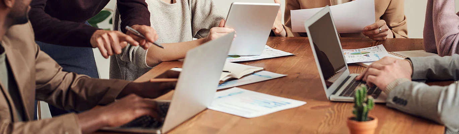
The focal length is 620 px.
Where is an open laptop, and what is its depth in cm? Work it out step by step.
Location: (333, 59)
Endpoints: (312, 15), (353, 101)
Apparent size = sqrt((353 - 312)^2 + (101 - 15)^2) = 95 px
True size ≈ 28.8 cm
Distance = focal length * true size / apparent size = 620 * 28.8 / 95 = 188.0 cm
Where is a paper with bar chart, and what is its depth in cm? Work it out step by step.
Location: (250, 103)
Endpoints: (212, 102), (305, 104)
Apparent size = sqrt((305 - 212)^2 + (104 - 102)^2) = 93 px
True size ≈ 26.5 cm
Distance = focal length * true size / apparent size = 620 * 26.5 / 93 = 176.7 cm
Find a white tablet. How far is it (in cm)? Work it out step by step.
Location: (251, 26)
Endpoints: (239, 55), (260, 3)
Apparent size = sqrt((260 - 239)^2 + (55 - 3)^2) = 56 px
True size ≈ 22.2 cm
Distance = focal length * true size / apparent size = 620 * 22.2 / 56 = 245.8 cm
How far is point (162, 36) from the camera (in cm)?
261.1
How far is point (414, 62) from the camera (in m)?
1.952
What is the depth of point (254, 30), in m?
2.461
